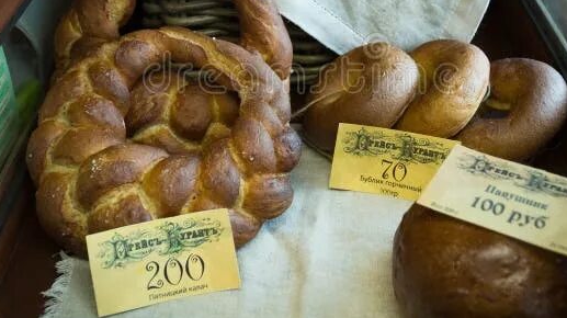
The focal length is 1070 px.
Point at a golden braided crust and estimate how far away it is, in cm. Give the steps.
Location: (145, 116)
Edge pixels: (26, 156), (287, 121)
Apparent size = sqrt((287 - 26)**2 + (156 - 121)**2) = 263 px
Real size ~ 18.8 cm
Distance from the camera = focal length * real size / apparent size = 1070 * 18.8 / 263 = 76.5 cm
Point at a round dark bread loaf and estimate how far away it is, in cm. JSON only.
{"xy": [495, 283], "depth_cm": 64.7}
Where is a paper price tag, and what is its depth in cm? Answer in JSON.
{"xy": [517, 201], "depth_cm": 66.6}
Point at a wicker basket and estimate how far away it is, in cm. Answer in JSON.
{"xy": [216, 15], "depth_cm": 86.2}
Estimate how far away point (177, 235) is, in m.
0.720
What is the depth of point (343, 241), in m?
0.760
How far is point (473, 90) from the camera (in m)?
0.818
